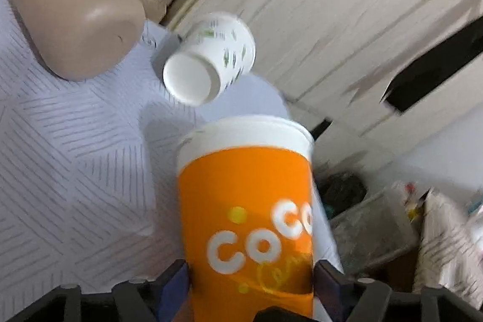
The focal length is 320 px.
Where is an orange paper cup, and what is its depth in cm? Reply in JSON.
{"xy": [244, 169], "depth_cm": 14.1}
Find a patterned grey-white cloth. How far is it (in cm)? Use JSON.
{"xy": [41, 181], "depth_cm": 14.4}
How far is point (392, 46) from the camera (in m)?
0.655
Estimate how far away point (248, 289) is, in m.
0.134
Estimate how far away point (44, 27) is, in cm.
14.2
